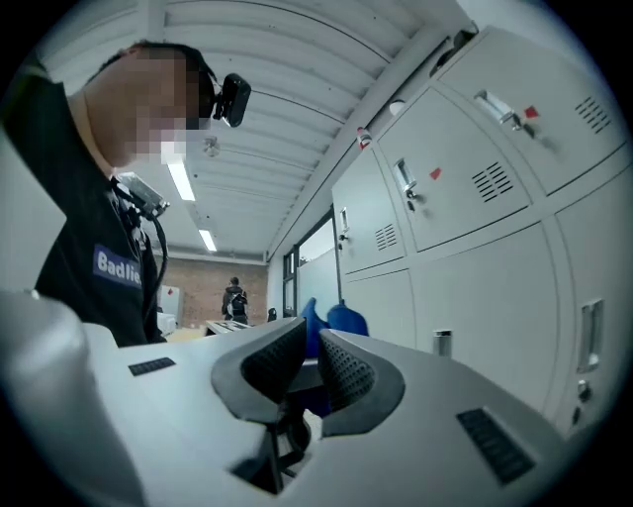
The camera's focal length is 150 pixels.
How far does the point at (367,306) lie from the point of view of this shot (metres)? Use a full sentence. Answer: In this image, the depth of the point at (367,306) is roughly 0.44 m.
Taking depth into account, what's the distance between the point at (316,220) and the point at (322,338) (metres)? Use a full sentence. Answer: The actual distance between the point at (316,220) and the point at (322,338) is close to 2.56 m.
Depth reading at the point at (238,221) (metres)? Use a full sentence. Answer: The point at (238,221) is at a depth of 2.89 m.
What distance is the point at (261,289) from the camera at (metres)? Use a full sentence. Answer: The camera's distance to the point at (261,289) comes out to 4.05 m.
Range to the point at (322,338) (metres)? Use a full sentence. Answer: The point at (322,338) sits 0.09 m from the camera.
Can you tell how far the point at (262,285) is from the camera (metres)? Use a full sentence. Answer: The point at (262,285) has a depth from the camera of 4.09 m.
In terms of distance from the camera, does the point at (316,220) exceed the point at (408,264)? Write 1 for yes and 0 for no. Answer: 1
